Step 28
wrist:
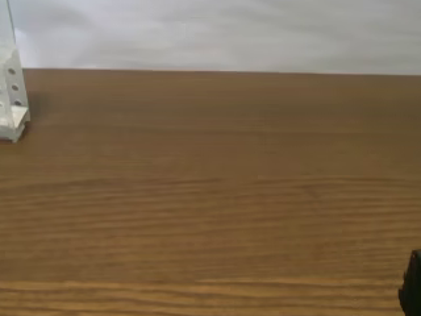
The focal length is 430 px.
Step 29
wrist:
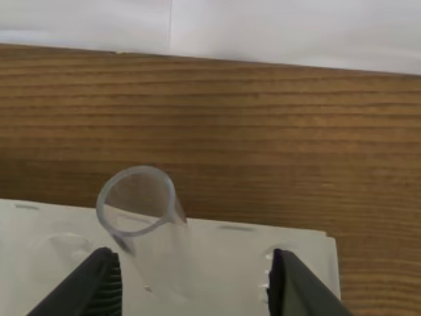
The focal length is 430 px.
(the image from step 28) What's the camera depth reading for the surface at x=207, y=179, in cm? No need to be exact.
about 42 centimeters
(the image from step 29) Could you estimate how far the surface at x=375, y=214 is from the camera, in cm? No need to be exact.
about 24 centimeters
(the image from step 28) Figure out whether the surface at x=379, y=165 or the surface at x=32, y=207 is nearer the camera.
the surface at x=32, y=207
